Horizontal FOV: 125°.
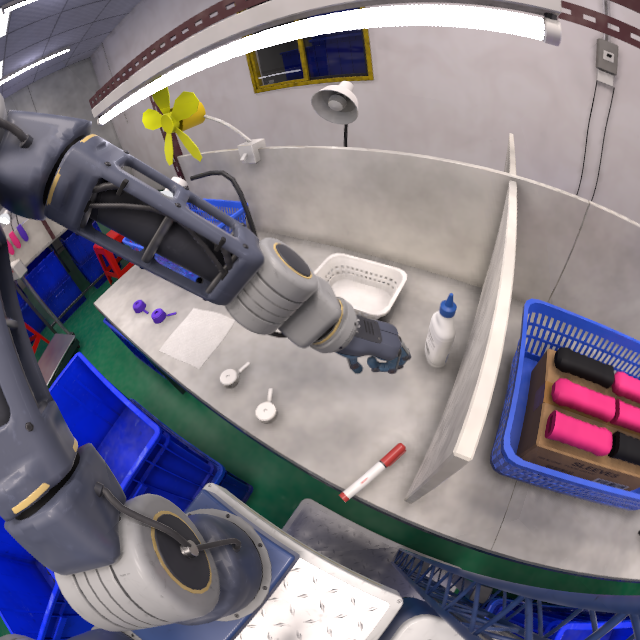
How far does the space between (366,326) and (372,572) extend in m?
0.86

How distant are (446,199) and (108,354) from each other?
7.166 feet

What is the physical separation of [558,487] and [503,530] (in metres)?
0.11

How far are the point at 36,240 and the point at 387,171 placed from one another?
2.75 metres

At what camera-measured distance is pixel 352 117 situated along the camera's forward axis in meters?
0.78

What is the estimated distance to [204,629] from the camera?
19.8 cm

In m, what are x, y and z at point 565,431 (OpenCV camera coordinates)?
(0.364, 0.165, 0.307)

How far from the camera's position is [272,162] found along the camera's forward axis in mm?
747

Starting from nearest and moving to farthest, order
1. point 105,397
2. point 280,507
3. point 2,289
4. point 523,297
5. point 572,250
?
point 2,289
point 572,250
point 523,297
point 105,397
point 280,507

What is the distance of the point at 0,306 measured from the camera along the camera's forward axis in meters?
0.10

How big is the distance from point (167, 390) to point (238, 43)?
159.4cm

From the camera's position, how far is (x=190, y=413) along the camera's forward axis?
135.3 cm

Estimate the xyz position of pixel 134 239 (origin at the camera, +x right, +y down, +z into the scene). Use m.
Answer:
(-0.145, -0.063, 0.193)

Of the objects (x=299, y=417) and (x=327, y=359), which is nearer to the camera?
(x=299, y=417)

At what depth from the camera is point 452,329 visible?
18.70 inches

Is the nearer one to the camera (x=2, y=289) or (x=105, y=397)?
(x=2, y=289)

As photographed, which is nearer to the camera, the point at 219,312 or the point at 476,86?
the point at 219,312

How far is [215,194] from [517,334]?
1061 mm

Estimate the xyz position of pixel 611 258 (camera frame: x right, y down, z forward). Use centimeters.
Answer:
(62.1, -13.1, 39.7)

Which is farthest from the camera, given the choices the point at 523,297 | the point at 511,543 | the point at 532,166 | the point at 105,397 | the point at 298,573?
the point at 532,166

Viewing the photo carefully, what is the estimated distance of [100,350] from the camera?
1756 mm

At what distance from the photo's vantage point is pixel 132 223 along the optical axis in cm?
18.0

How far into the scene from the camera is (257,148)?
73.1 centimetres
